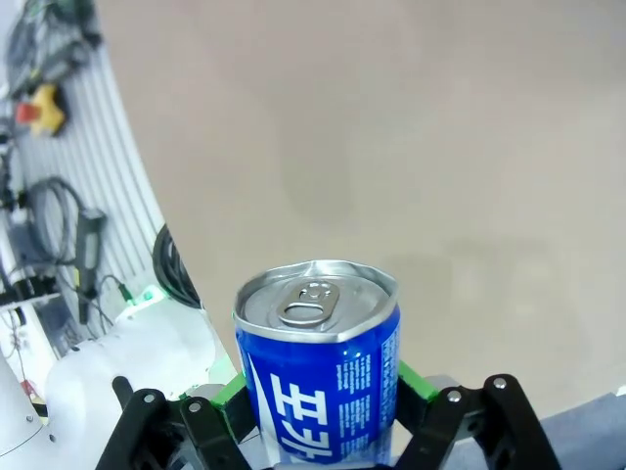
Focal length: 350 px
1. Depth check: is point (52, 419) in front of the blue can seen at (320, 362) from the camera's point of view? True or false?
false
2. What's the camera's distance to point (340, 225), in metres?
That's 0.285 metres.
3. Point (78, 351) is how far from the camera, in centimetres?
Somewhere near 37.0 centimetres.
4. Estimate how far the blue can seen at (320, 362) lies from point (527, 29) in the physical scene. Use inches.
Estimated: 10.9 inches.
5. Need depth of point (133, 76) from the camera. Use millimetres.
That's 328 millimetres.
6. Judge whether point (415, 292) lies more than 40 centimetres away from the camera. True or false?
false
